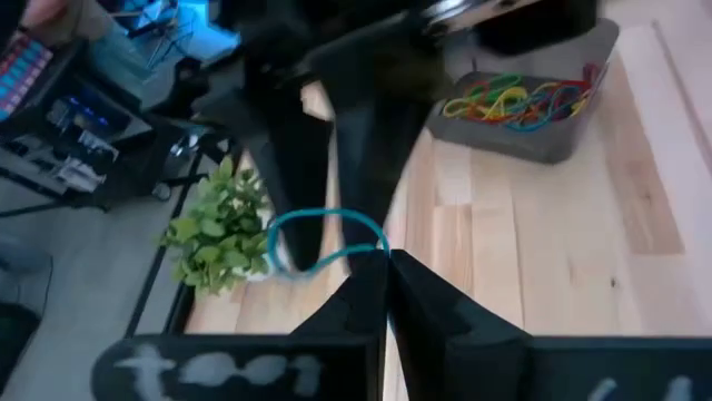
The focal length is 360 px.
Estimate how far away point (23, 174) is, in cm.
226.7
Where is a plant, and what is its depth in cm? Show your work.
Pixel: (218, 235)
Endpoints: (198, 183), (238, 279)
Size in the image = sqrt((238 - 198)**2 + (279 - 183)**2) = 104 px
True size ~ 11.4 cm
Distance = focal length * true size / size in the image = 360 * 11.4 / 104 = 39.5 cm
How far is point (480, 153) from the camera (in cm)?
44.6
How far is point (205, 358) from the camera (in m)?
0.035
